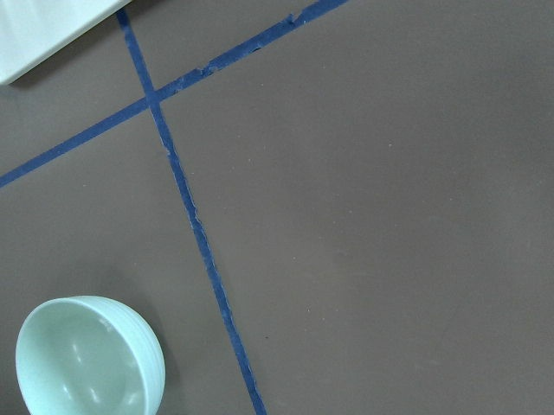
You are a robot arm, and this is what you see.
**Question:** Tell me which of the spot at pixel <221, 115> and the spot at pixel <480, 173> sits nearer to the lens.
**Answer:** spot at pixel <480, 173>

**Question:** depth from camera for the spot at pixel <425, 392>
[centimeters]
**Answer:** 28.1

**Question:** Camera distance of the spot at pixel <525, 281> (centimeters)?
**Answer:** 25.2

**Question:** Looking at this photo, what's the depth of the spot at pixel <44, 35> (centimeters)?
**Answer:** 35.8

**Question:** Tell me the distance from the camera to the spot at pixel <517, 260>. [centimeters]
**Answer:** 25.3

